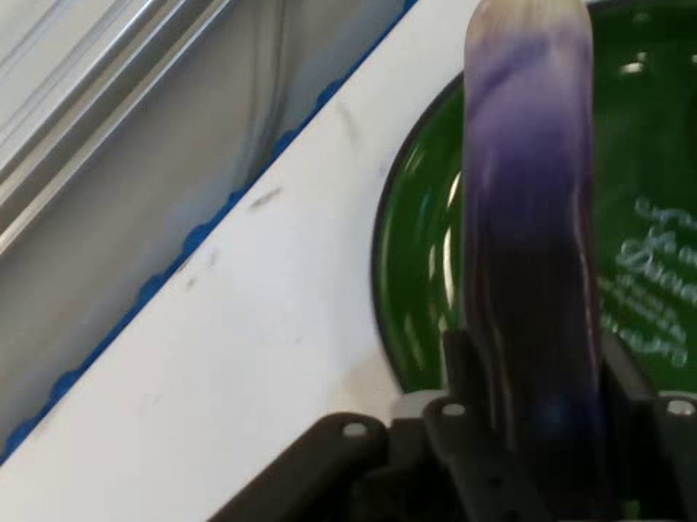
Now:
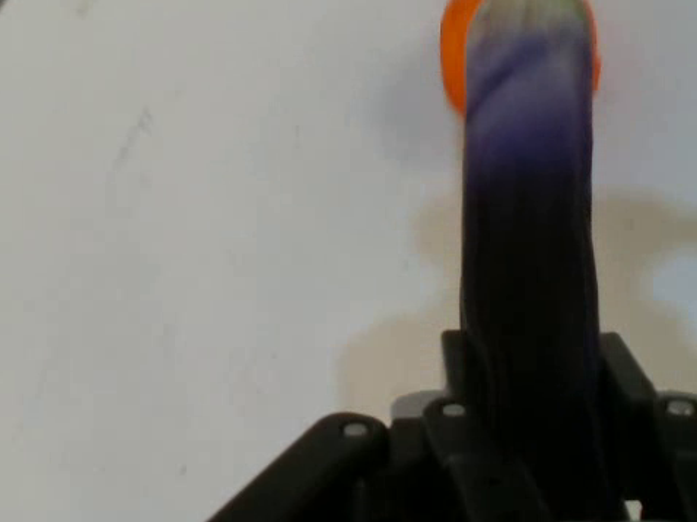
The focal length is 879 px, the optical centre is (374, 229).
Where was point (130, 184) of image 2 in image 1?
out of view
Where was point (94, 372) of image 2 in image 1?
out of view
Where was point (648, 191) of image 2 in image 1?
out of view
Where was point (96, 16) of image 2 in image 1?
out of view
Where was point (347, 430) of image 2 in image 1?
on the gripper
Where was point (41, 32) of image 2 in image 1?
out of view
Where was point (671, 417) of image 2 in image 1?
on the gripper
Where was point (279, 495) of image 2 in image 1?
on the gripper
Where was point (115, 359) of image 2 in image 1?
out of view
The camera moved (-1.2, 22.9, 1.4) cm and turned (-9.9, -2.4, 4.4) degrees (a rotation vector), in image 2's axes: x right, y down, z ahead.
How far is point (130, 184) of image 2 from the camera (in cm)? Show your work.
Match in image 1: out of view, so can't triangulate
Depth by eye ≈ 42.3 cm
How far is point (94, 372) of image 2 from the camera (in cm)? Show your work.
Match in image 1: out of view, so can't triangulate
Depth by eye ≈ 42.2 cm
